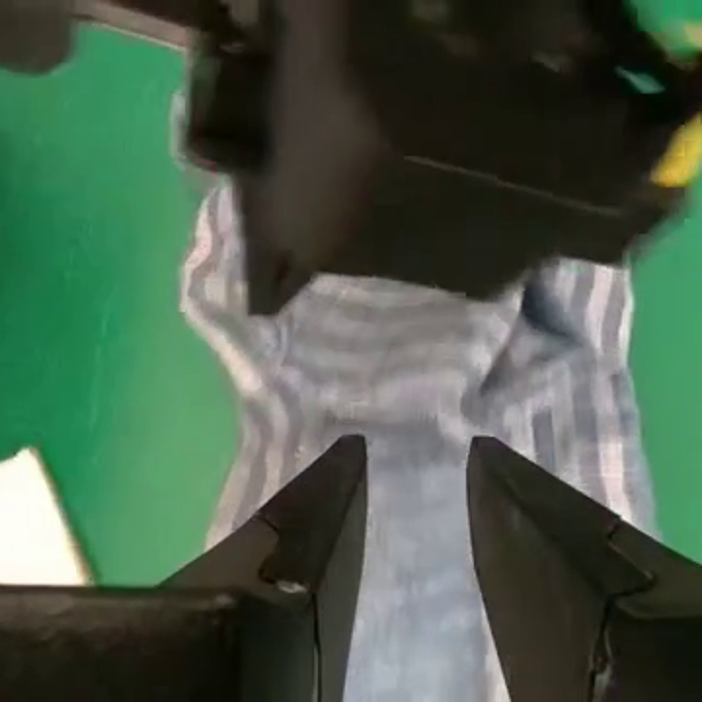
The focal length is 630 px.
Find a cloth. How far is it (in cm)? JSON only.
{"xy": [390, 361], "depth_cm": 23.6}
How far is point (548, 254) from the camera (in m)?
0.101
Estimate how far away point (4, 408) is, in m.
0.308
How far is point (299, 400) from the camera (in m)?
0.245
